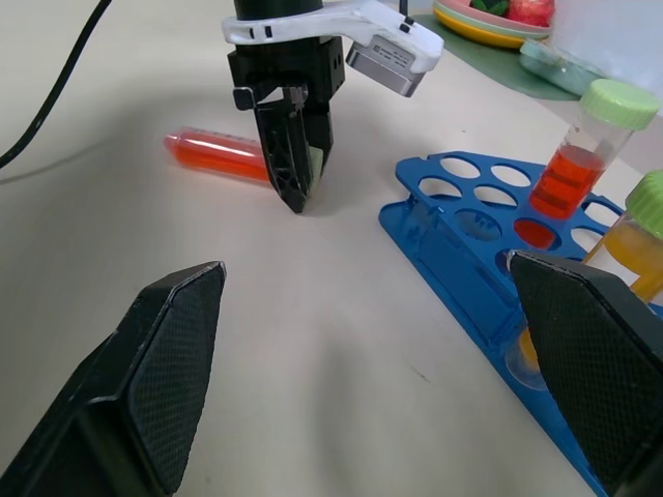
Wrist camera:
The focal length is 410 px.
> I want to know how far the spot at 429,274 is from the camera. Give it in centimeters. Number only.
25.1
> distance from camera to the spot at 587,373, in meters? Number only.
0.072
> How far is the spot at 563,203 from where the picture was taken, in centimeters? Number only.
24.0
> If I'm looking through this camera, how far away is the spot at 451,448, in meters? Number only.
0.180
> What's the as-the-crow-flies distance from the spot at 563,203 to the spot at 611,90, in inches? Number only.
2.5
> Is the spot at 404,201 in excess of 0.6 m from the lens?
No.
